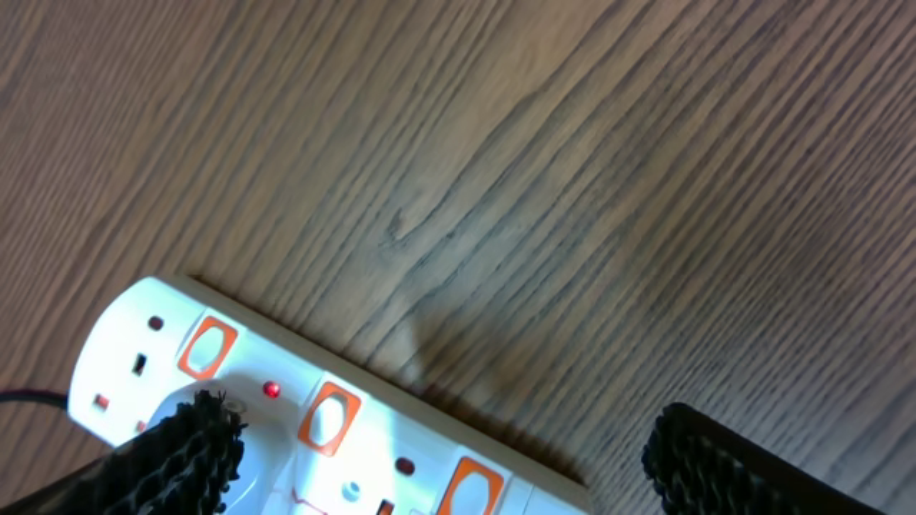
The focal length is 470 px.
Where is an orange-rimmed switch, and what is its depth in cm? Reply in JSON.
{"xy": [335, 405], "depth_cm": 16.0}
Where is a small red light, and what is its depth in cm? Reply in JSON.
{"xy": [272, 386], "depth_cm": 16.4}
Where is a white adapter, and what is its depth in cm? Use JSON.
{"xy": [358, 451], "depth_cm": 15.6}
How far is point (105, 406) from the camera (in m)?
0.182
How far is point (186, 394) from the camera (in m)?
0.144
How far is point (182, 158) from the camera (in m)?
0.203
